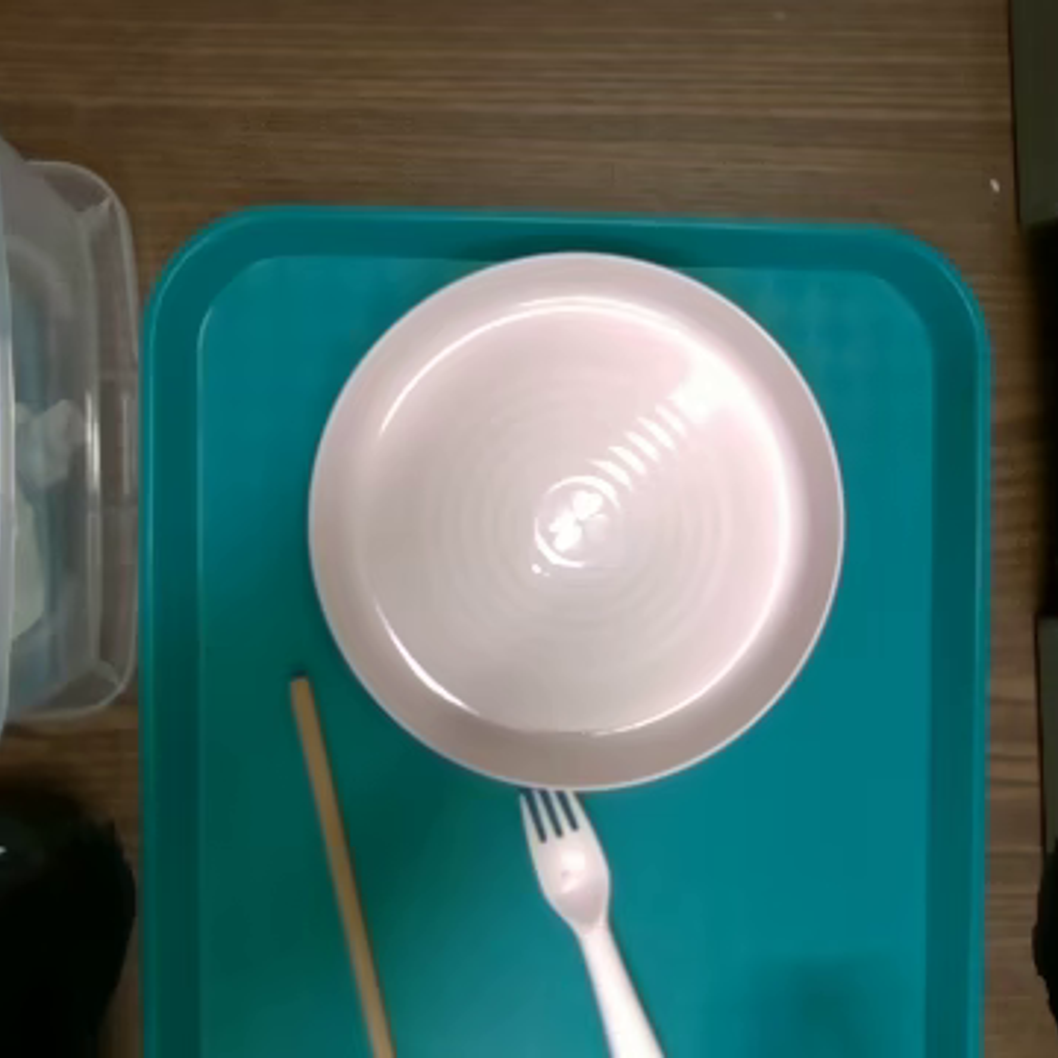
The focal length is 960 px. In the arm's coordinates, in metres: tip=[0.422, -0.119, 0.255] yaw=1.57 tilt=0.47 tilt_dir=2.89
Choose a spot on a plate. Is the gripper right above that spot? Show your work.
Plate: at (580, 504)
Going straight down, the gripper lands at: (498, 625)
Offset right in the image ≈ 0.029 m
Offset up in the image ≈ 0.043 m
Image right, in the arm's axes = (cos(yaw), sin(yaw)) = (cos(1.57), sin(1.57)) = (0.001, 1.000)
Image up, in the arm's axes = (-sin(yaw), cos(yaw)) = (-1.000, 0.001)
Move = offset right × image right + offset up × image up = 0.029 × (0.001, 1.000) + 0.043 × (-1.000, 0.001) = (-0.043, 0.029) m
New position = tip + move = (0.422, -0.119) + (-0.043, 0.029) = (0.379, -0.090) m
Length of the move = √((-0.043)² + 0.029²) = 0.052 m
Lined up (within 0.02 m)? 0.052 ≥ 0.02, so no
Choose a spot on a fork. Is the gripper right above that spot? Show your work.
Fork: at (562, 839)
Going straight down, the gripper lands at: (498, 625)
Offset right in the image ≈ 0.023 m
Offset up in the image ≈ -0.078 m
Image right, in the arm's axes = (cos(yaw), sin(yaw)) = (cos(1.57), sin(1.57)) = (0.001, 1.000)
Image up, in the arm's axes = (-sin(yaw), cos(yaw)) = (-1.000, 0.001)
Move = offset right × image right + offset up × image up = 0.023 × (0.001, 1.000) + (-0.078) × (-1.000, 0.001) = (0.078, 0.023) m
New position = tip + move = (0.422, -0.119) + (0.078, 0.023) = (0.500, -0.096) m
Length of the move = √(0.078² + 0.023²) = 0.081 m
Lined up (within 0.02 m)? 0.081 ≥ 0.02, so no
